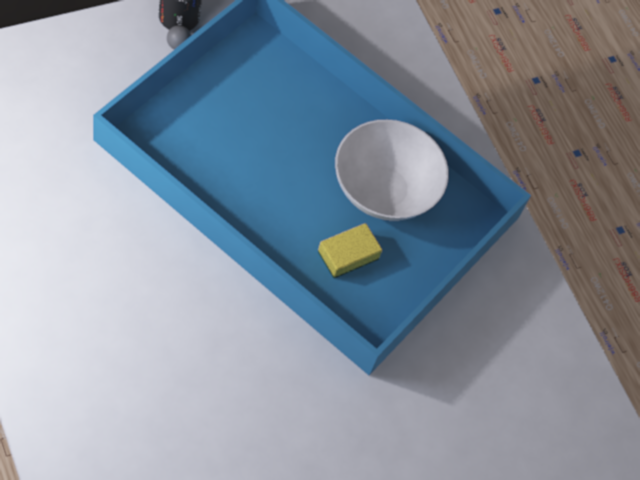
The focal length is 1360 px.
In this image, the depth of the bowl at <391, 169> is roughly 229cm.
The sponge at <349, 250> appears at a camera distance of 217cm.
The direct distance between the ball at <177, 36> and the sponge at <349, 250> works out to 49cm.
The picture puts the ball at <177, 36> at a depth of 232cm.
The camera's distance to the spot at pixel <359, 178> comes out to 227cm.
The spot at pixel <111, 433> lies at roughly 201cm from the camera.
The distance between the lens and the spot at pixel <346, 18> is 244cm.
